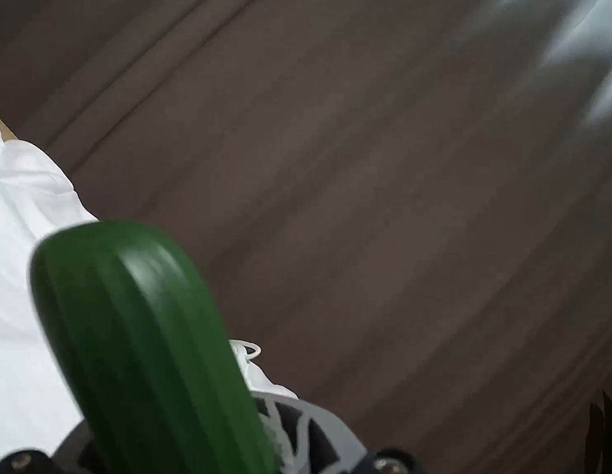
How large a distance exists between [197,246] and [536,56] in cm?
114.2

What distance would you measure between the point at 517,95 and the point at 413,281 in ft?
2.042

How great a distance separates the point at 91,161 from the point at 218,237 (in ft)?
1.224

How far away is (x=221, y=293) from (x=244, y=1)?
74.4 cm

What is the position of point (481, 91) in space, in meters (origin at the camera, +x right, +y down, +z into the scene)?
(0.497, -0.406, 1.189)

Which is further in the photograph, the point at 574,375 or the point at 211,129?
the point at 574,375

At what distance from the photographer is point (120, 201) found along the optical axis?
959 millimetres

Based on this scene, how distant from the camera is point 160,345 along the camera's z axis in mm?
62

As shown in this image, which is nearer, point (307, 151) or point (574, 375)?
point (307, 151)

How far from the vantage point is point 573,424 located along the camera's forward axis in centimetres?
132.6

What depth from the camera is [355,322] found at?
1.131 m

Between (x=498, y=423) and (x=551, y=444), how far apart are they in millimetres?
282

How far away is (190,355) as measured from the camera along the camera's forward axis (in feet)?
0.216

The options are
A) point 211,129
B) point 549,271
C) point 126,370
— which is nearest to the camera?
point 126,370

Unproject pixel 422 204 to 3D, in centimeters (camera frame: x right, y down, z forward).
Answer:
(31.7, -8.9, 115.7)

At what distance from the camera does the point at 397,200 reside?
114.1 cm

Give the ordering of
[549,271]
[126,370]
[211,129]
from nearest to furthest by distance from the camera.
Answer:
1. [126,370]
2. [211,129]
3. [549,271]

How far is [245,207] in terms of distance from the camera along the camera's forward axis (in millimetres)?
1038

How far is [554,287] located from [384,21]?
2.969 feet

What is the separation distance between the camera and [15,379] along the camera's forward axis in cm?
12.3

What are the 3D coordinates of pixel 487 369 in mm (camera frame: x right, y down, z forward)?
(542, 383, 1213)

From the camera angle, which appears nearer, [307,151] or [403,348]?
[307,151]

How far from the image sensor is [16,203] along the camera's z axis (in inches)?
8.89
